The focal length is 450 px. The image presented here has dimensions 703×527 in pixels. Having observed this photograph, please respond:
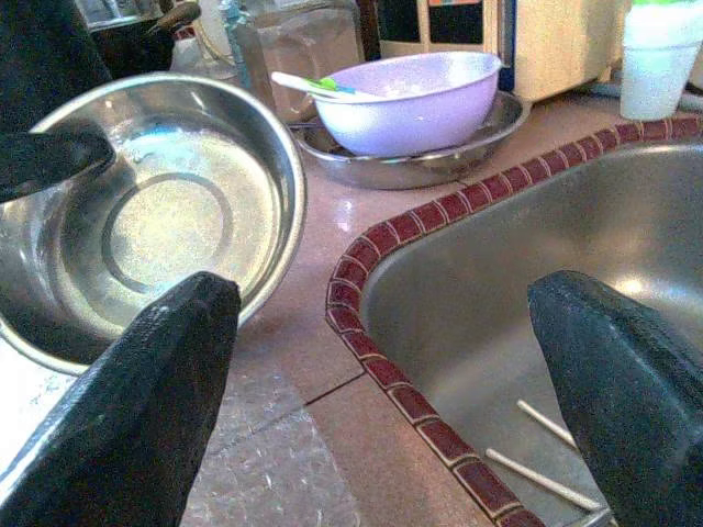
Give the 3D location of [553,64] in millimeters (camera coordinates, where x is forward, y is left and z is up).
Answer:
(357, -165, 160)

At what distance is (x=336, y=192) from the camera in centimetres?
32.6

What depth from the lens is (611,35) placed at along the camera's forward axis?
382 millimetres

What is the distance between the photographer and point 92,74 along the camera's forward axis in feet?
1.404

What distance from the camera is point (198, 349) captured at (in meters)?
0.076

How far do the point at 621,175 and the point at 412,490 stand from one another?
31.0 cm

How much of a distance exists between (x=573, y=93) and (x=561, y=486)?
33.7cm

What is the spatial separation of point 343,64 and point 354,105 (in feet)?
0.627

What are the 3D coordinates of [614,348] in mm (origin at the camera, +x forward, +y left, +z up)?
(69, -42, -14)

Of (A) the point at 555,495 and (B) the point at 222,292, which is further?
(A) the point at 555,495

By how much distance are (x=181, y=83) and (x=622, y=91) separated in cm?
33.1

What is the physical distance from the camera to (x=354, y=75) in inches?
15.14

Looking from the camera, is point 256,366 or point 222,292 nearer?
point 222,292

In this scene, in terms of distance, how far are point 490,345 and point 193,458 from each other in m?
0.304

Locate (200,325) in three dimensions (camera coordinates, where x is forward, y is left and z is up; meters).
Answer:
(0.077, 0.026, -0.012)

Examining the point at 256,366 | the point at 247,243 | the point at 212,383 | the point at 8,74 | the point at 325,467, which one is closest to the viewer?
the point at 212,383

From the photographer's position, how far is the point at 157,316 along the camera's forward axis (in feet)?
0.241

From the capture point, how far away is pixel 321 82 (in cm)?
33.2

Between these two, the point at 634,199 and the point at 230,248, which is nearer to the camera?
the point at 230,248

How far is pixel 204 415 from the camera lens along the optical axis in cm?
7.9

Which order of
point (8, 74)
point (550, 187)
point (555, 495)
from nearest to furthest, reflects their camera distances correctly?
1. point (555, 495)
2. point (550, 187)
3. point (8, 74)

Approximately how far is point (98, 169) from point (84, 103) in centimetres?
3.4

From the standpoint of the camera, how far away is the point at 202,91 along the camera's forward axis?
221 mm
